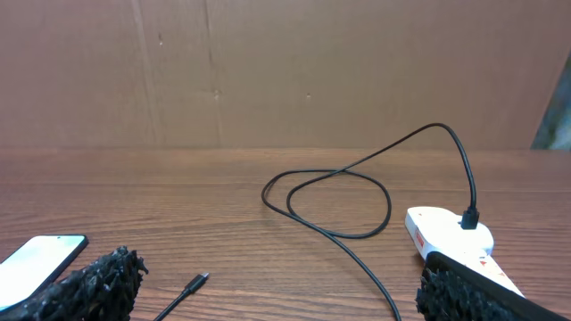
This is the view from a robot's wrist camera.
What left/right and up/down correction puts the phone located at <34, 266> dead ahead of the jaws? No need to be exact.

left: 285mm, down: 176mm

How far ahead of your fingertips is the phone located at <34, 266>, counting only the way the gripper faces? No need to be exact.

roughly 173mm

